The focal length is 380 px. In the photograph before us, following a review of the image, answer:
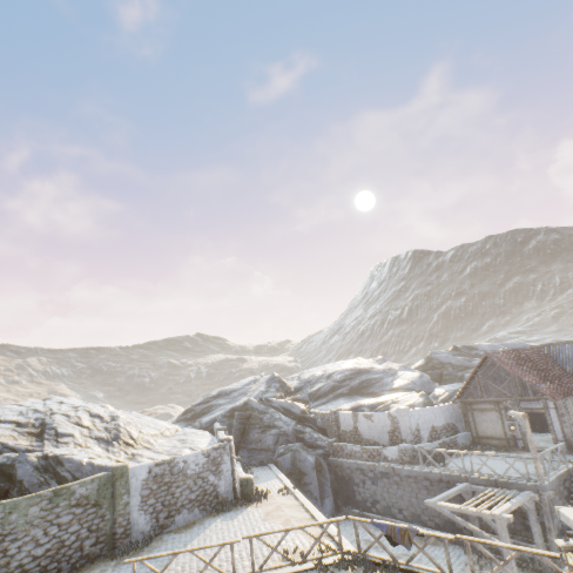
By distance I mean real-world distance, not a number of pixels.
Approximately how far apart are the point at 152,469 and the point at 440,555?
14459 millimetres

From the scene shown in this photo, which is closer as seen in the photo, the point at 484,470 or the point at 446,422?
the point at 484,470

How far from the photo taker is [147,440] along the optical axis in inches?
961

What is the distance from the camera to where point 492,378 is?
24384 mm

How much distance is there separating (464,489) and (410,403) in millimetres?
10730

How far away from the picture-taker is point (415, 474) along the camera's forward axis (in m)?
21.7

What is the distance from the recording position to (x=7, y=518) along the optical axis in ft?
40.8

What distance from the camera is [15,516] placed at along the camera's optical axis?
1262 centimetres

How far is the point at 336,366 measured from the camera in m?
44.0

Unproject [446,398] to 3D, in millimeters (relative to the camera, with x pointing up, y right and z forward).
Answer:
(-10707, 14907, 35699)

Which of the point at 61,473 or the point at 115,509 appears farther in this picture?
the point at 61,473

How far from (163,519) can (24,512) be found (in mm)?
5684

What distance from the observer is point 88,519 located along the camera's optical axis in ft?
46.6

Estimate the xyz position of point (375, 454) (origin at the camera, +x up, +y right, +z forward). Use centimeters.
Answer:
(-1104, 567, 2441)

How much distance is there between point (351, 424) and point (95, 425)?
17.4m

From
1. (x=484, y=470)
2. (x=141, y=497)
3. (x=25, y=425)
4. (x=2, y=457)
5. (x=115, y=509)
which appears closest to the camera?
(x=115, y=509)

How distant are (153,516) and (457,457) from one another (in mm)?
17807

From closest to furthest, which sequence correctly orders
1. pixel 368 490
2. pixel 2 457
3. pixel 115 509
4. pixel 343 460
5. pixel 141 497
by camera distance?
pixel 115 509, pixel 141 497, pixel 2 457, pixel 368 490, pixel 343 460

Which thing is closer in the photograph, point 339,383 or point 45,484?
point 45,484

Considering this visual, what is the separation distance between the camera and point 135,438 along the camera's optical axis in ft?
78.0

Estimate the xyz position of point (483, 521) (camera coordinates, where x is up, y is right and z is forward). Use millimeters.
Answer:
(-11566, 9522, 18566)

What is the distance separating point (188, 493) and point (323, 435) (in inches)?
579

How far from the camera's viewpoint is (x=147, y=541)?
1488 centimetres
